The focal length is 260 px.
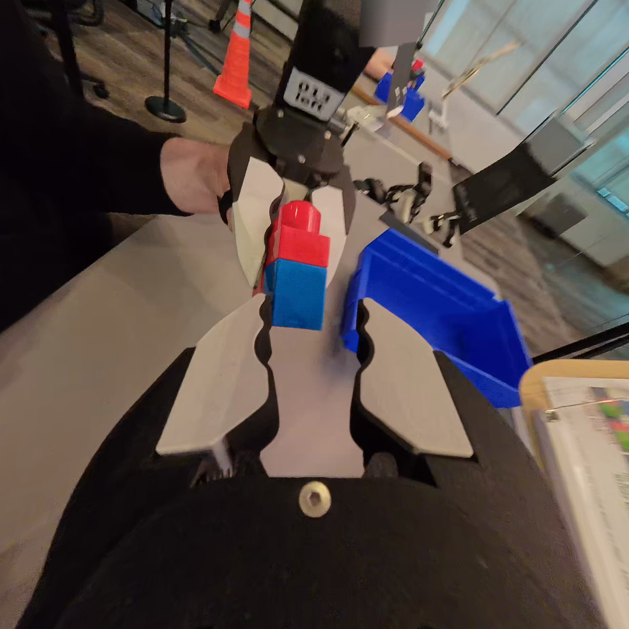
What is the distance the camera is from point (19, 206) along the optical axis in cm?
23.5

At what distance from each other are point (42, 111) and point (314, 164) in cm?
25.2

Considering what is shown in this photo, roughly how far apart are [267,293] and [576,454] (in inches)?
11.28

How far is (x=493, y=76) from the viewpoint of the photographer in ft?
12.12

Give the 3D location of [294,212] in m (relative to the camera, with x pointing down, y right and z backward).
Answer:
(-0.060, -0.012, -0.155)

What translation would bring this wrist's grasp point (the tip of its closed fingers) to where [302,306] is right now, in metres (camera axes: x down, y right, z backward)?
(0.003, -0.008, -0.006)

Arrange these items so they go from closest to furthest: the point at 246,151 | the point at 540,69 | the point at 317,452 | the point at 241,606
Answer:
1. the point at 241,606
2. the point at 246,151
3. the point at 317,452
4. the point at 540,69

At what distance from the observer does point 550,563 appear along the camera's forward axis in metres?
0.05

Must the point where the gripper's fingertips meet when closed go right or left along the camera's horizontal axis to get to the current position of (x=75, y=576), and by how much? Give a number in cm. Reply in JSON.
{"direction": "left", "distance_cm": 4.0}

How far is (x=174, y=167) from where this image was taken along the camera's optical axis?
0.906 ft

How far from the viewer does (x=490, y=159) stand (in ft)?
14.08

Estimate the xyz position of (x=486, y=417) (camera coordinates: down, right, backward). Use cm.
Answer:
(2.7, 4.6, -7.0)

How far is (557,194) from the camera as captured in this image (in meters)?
4.24

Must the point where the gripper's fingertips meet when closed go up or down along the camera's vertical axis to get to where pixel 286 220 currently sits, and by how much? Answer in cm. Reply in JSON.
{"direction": "up", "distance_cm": 4.8}

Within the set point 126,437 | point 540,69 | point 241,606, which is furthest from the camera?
point 540,69

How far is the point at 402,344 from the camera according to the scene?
95 mm

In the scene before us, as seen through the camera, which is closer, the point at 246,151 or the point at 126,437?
the point at 126,437

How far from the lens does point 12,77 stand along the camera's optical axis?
0.676 feet

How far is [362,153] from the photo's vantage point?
1.10 metres

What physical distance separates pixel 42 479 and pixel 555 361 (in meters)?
0.48

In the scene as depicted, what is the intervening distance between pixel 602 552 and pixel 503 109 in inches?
219.54

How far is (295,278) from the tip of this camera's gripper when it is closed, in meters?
0.02

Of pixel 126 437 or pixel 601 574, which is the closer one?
pixel 126 437

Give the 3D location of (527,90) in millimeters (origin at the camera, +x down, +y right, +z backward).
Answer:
(-3147, 3004, -3714)

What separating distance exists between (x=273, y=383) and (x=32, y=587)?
261mm

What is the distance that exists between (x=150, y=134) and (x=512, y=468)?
15.16 inches
